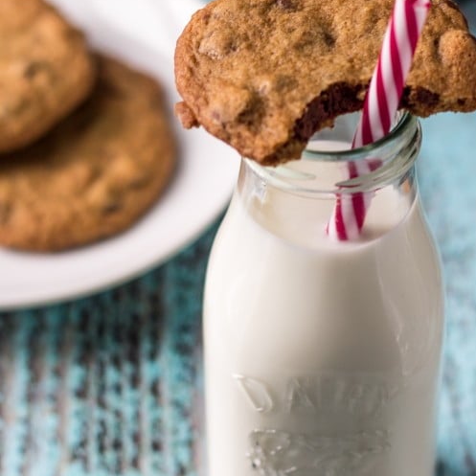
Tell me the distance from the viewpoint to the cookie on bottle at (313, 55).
Around 47.1 cm.

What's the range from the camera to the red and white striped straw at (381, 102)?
Depth: 45.6 cm.

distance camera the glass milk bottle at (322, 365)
Somewhere near 51.9 cm.

